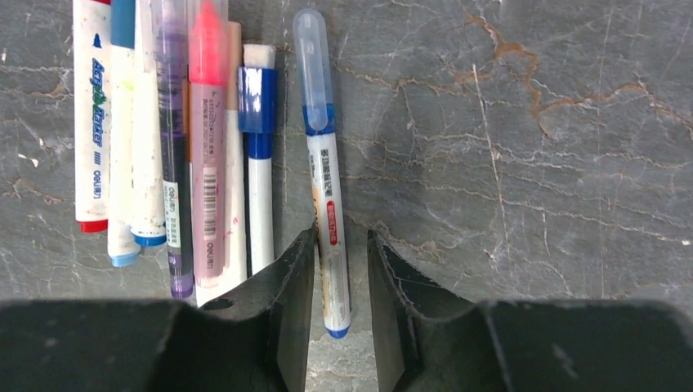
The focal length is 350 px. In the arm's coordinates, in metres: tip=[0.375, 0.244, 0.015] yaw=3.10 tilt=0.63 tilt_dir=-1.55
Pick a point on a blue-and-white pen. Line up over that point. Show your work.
Blue-and-white pen: at (309, 22)
Going straight down, the gripper lands at: (340, 236)
Gap right in the image ≈ -0.010 m
Gap up in the image ≈ 0.083 m
Image right, in the arm's axes = (cos(yaw), sin(yaw)) = (cos(3.10), sin(3.10)) = (-0.999, 0.042)
Image up, in the arm's axes = (-sin(yaw), cos(yaw)) = (-0.042, -0.999)
Move = gap right * image right + gap up * image up = -0.010 * (-0.999, 0.042) + 0.083 * (-0.042, -0.999) = (0.007, -0.083) m
New position = tip + move = (0.375, 0.244) + (0.007, -0.083) = (0.382, 0.161) m
Length of the move = sqrt(0.007^2 + (-0.083)^2) = 0.083 m
Lined up to begin with (within 0.02 m)? 0.083 >= 0.02, so no
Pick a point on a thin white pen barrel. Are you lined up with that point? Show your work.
Thin white pen barrel: at (321, 143)
Going straight down, the gripper lands at: (340, 236)
Gap right in the image ≈ -0.006 m
Gap up in the image ≈ 0.040 m
Image right, in the arm's axes = (cos(yaw), sin(yaw)) = (cos(3.10), sin(3.10)) = (-0.999, 0.042)
Image up, in the arm's axes = (-sin(yaw), cos(yaw)) = (-0.042, -0.999)
Move = gap right * image right + gap up * image up = -0.006 * (-0.999, 0.042) + 0.040 * (-0.042, -0.999) = (0.004, -0.040) m
New position = tip + move = (0.375, 0.244) + (0.004, -0.040) = (0.379, 0.204) m
Length of the move = sqrt(0.004^2 + (-0.040)^2) = 0.040 m
Lined up (within 0.02 m)? 0.040 >= 0.02, so no
